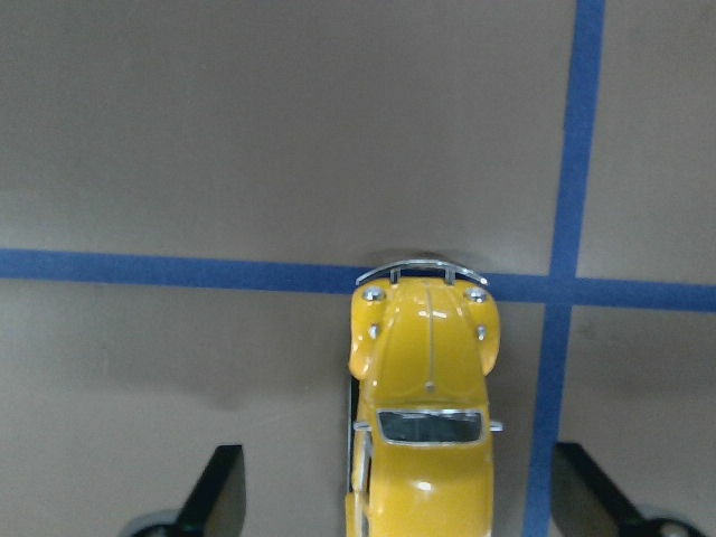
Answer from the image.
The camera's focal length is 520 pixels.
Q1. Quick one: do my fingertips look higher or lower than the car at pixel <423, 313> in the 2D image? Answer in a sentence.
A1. The fingertips are lower in the 2D image.

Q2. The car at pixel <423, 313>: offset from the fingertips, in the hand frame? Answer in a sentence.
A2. Move the gripper 0.7 cm to the right, 4.4 cm up and 0.5 cm forward.

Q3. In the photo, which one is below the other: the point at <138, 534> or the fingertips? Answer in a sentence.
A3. The point at <138, 534> appears below the fingertips in the photo.

